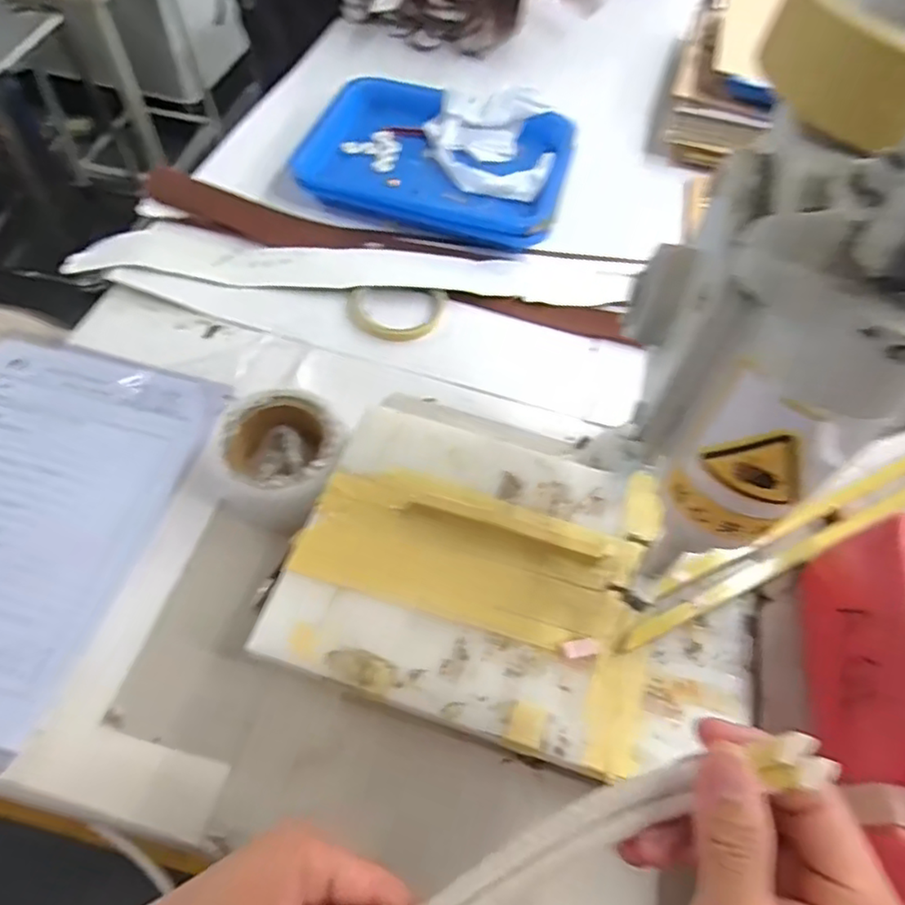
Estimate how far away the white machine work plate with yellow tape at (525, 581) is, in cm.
41.7
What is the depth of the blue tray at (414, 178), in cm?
70.6
